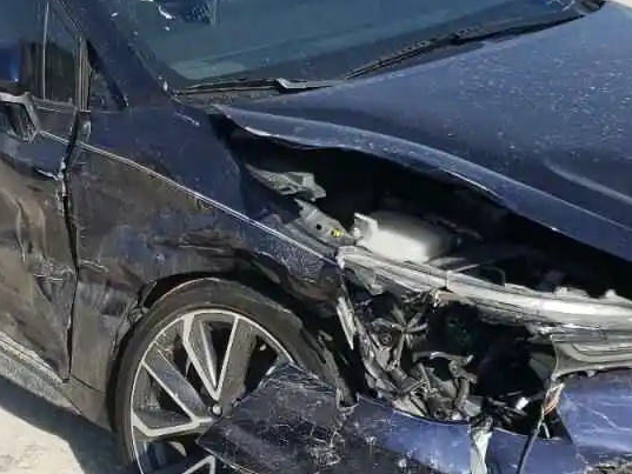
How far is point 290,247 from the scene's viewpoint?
2870mm

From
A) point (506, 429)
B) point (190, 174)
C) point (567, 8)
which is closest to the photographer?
point (506, 429)

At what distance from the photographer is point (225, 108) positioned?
10.2 feet

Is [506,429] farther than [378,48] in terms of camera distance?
No

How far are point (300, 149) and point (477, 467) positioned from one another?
0.87 m

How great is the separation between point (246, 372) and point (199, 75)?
0.79 m

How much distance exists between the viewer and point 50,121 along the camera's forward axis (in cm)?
341

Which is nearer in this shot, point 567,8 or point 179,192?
point 179,192

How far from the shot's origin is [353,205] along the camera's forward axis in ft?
9.94

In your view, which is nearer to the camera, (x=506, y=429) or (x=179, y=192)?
(x=506, y=429)

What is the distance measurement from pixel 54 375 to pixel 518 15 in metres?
1.74

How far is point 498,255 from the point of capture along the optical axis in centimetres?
286

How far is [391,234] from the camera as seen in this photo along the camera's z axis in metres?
2.97

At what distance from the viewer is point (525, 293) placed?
2696mm

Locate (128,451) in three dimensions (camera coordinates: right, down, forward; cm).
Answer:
(-50, 57, 338)

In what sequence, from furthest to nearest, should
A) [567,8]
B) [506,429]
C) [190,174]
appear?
[567,8] > [190,174] > [506,429]

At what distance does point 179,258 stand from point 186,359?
0.27 meters

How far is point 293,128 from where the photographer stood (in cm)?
299

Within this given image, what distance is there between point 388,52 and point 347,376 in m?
1.07

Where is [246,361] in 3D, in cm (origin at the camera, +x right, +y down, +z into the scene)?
(-17, 30, 305)

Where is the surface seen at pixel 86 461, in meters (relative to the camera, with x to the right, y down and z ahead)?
(-0.70, 0.69, 3.85)

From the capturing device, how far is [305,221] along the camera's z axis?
2.91 m

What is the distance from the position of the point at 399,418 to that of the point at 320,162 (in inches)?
26.4
